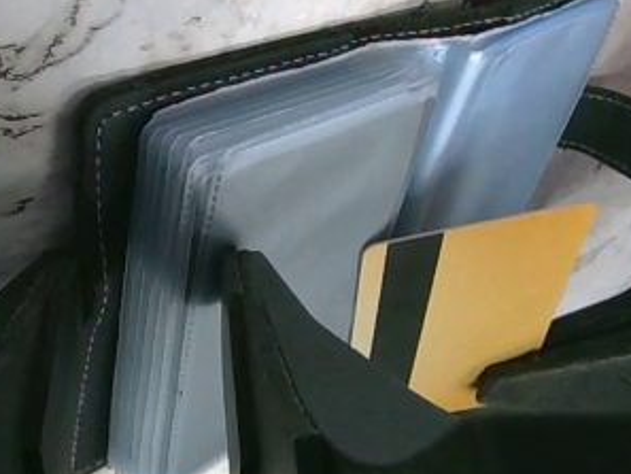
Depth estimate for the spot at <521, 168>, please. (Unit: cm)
23.3 cm.
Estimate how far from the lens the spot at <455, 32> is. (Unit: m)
0.172 m.
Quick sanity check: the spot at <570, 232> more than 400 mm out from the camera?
Nope.
